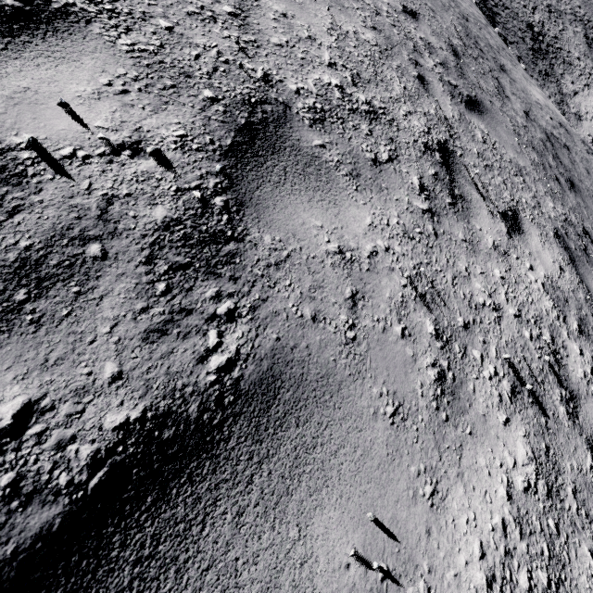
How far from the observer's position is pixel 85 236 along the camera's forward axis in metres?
1.05

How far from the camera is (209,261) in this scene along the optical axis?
1233 millimetres

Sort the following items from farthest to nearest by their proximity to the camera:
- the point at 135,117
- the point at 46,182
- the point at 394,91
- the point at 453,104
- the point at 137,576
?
the point at 453,104 > the point at 394,91 > the point at 135,117 > the point at 46,182 > the point at 137,576

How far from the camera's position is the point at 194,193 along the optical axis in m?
1.31

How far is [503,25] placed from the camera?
113ft

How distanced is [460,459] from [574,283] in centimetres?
299

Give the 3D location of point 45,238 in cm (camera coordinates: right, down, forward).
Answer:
(-84, -19, 99)

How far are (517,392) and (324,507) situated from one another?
5.25ft

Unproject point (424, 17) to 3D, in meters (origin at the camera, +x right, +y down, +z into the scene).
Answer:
(2.26, -4.93, 5.23)

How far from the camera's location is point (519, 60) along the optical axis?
3325cm

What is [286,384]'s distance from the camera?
3.90 feet

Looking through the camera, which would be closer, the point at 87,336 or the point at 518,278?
the point at 87,336

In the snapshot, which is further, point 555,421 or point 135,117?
point 555,421

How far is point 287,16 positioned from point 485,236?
2.55 metres

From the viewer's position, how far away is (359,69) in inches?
109

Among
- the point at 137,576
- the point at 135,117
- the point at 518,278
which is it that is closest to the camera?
the point at 137,576

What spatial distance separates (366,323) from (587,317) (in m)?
2.96

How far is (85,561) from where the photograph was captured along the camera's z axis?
29.6 inches

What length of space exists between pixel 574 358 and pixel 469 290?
4.07ft

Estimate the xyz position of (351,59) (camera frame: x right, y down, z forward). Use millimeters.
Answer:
(516, -2214, 2773)

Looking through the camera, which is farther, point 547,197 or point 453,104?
point 547,197

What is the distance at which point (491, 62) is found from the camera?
7387mm

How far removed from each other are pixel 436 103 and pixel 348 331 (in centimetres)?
354
